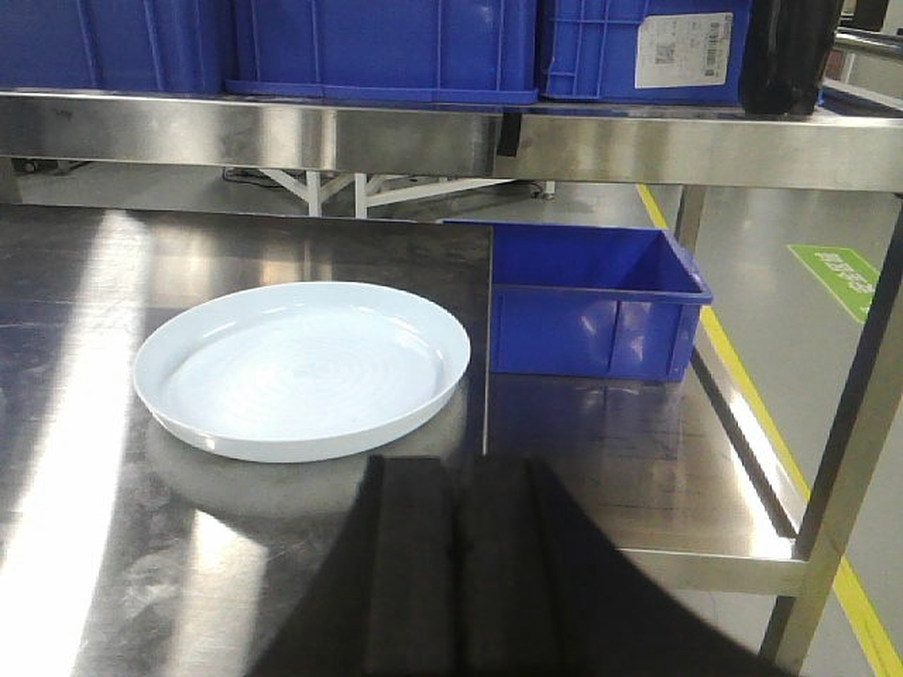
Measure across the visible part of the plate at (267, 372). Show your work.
Actual size: about 17.3 cm
Edges: (134, 372), (463, 372)
Size in pixels = 463 - 134 = 329 px
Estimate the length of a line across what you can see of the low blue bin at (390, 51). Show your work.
Actual size: about 32.0 cm
Edges: (239, 51), (534, 51)
Size in pixels = 534 - 239 = 295 px
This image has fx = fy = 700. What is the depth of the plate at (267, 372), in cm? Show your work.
Depth = focal length * actual size / size in pixels = 700 * 17.3 / 329 = 36.8 cm
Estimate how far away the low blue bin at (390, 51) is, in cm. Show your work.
Depth = focal length * actual size / size in pixels = 700 * 32.0 / 295 = 75.9 cm
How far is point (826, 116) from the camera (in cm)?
67.0
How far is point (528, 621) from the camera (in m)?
0.078
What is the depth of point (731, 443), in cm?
101.9
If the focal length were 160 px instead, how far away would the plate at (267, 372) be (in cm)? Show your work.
Depth = focal length * actual size / size in pixels = 160 * 17.3 / 329 = 8.4 cm
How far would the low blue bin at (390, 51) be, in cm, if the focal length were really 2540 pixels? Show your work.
Depth = focal length * actual size / size in pixels = 2540 * 32.0 / 295 = 275.5 cm
